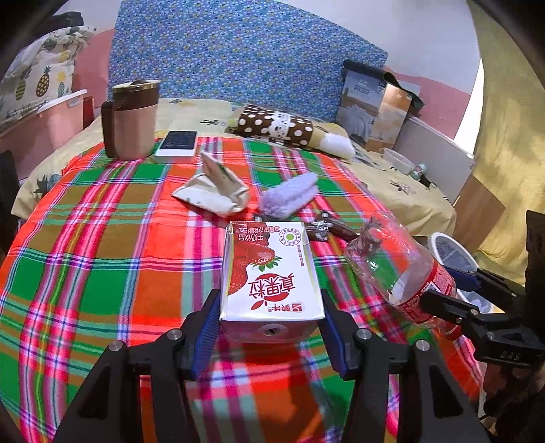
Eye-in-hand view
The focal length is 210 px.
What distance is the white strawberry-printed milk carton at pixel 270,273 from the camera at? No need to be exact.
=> about 4 in
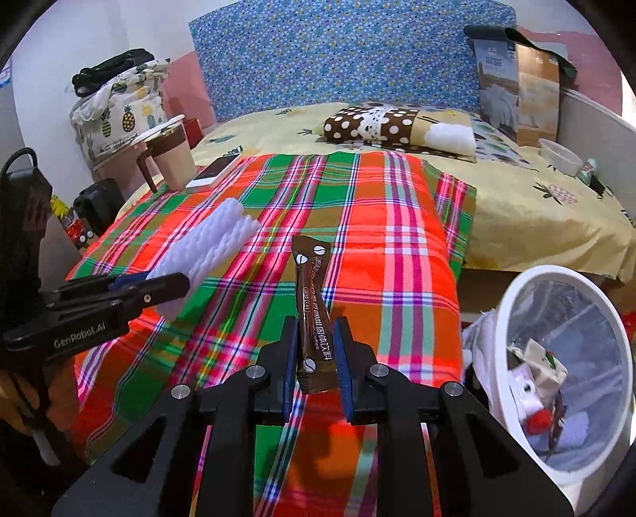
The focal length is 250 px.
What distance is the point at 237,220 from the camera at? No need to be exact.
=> about 7 in
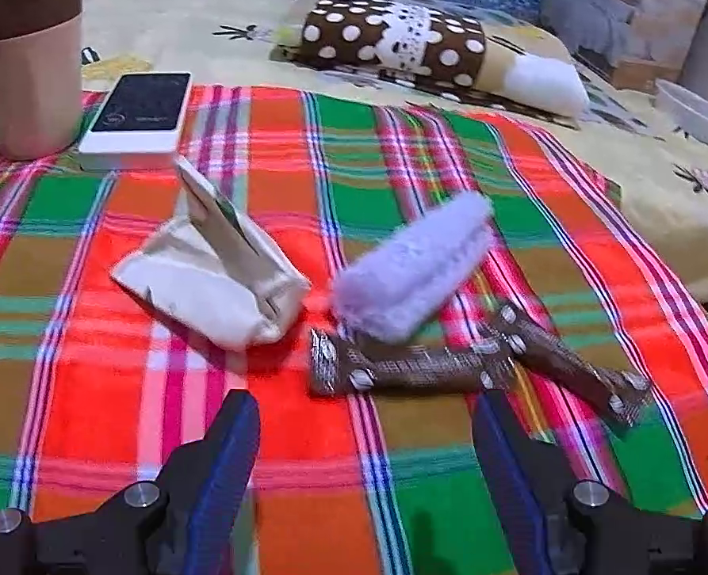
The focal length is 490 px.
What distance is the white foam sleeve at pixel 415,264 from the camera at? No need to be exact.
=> about 9 in
